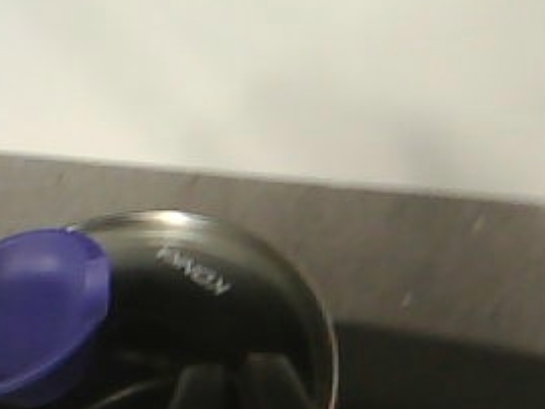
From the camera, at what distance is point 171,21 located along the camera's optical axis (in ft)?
1.820

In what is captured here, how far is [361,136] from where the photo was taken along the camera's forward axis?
564 millimetres

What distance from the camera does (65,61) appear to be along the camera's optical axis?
0.609 meters

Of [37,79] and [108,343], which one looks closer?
[108,343]

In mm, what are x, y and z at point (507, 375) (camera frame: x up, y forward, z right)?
(-77, 459, 107)

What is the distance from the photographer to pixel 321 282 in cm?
54.5

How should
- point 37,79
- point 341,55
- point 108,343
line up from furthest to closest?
1. point 37,79
2. point 341,55
3. point 108,343

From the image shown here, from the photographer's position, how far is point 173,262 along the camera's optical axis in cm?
35.2

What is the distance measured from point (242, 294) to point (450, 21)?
0.714 ft

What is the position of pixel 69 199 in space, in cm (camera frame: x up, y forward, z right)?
(0.3, 66.3, -13.6)

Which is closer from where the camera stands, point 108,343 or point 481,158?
point 108,343

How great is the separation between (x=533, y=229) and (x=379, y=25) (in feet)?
0.447

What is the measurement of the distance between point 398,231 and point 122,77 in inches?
7.54

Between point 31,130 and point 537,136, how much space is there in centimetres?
33.9

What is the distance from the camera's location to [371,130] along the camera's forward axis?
559mm

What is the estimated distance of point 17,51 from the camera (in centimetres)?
61.9

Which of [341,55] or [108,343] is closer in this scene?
[108,343]

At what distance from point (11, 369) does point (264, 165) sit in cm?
33.6

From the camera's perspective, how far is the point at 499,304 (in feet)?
1.635

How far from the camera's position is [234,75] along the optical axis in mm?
567

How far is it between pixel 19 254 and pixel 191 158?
326mm

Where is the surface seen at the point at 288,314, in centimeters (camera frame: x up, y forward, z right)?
(-3.6, 32.6, 0.5)

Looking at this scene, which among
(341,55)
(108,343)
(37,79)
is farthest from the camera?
(37,79)
